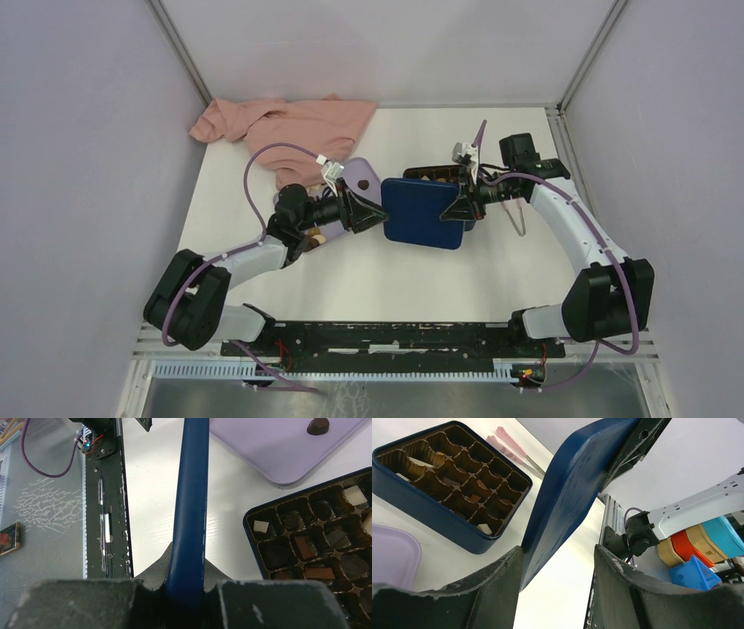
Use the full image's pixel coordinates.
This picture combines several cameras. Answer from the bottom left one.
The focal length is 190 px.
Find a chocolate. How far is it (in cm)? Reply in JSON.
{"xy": [307, 546], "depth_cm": 26.9}
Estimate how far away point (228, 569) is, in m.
0.321
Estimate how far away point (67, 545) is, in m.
0.465
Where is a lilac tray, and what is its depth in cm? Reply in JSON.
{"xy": [263, 453], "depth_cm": 34.5}
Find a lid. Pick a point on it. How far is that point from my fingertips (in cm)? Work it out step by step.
Where the fingertips would meet: at (183, 545), depth ≈ 15.0 cm
Lid: at (191, 484), depth ≈ 7.5 cm
Forward = object depth − fingertip depth = 7.5 − 15.0 = -7.5 cm
Right of the fingertips ≈ 0.4 cm
Down from the fingertips ≈ -3.3 cm
Distance = √(forward² + right² + down²) = √((-7.5)² + 0.4² + (-3.3)²) = 8.2 cm
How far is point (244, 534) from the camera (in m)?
0.325
